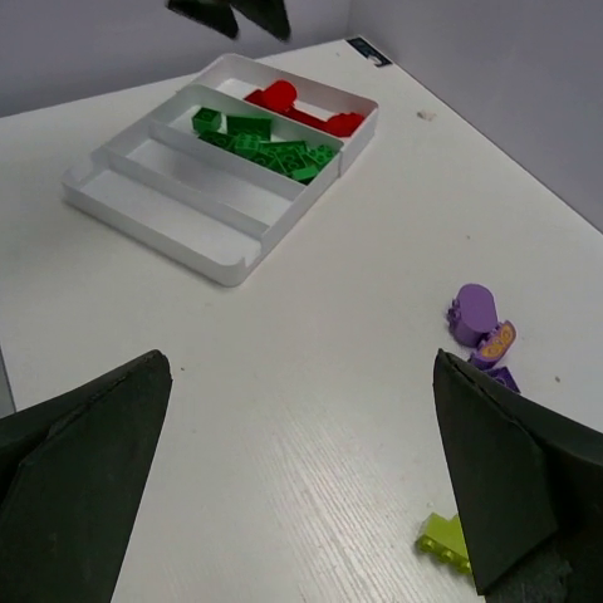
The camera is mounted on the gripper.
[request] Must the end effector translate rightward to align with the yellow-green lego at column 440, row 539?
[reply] Yes
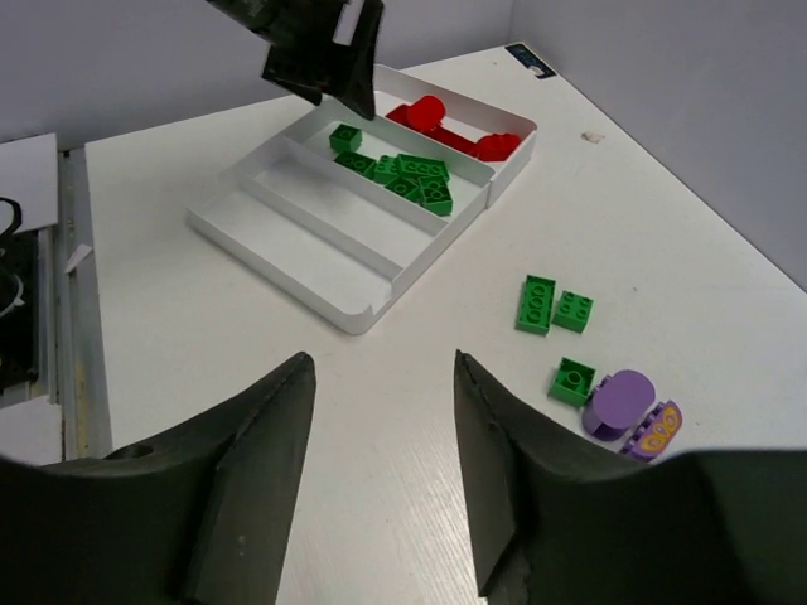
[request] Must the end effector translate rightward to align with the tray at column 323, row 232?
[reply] No
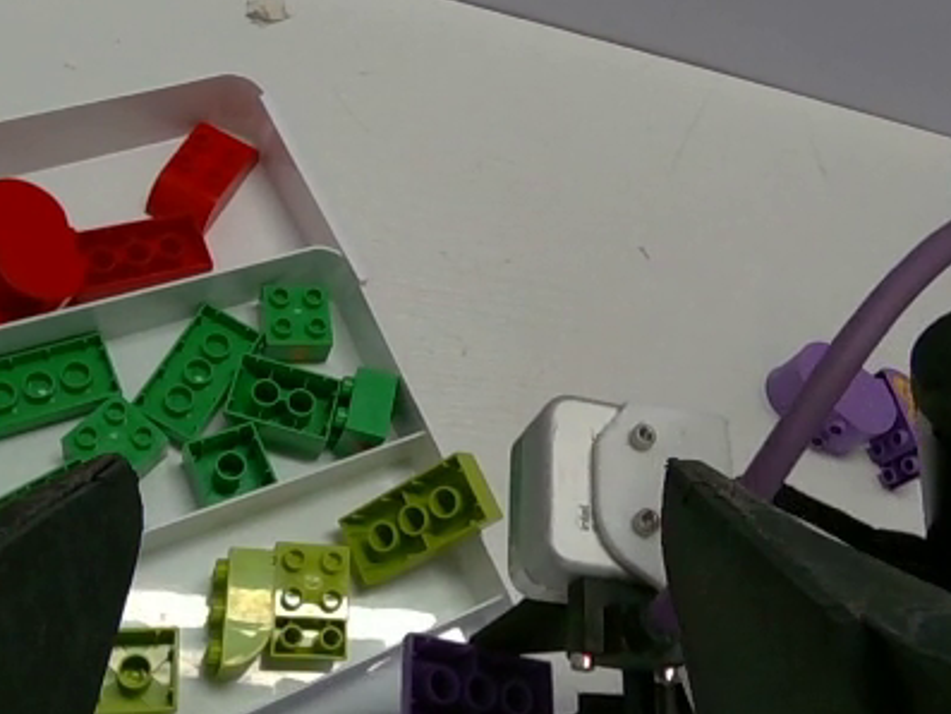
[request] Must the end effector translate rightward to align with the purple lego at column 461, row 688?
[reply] Yes
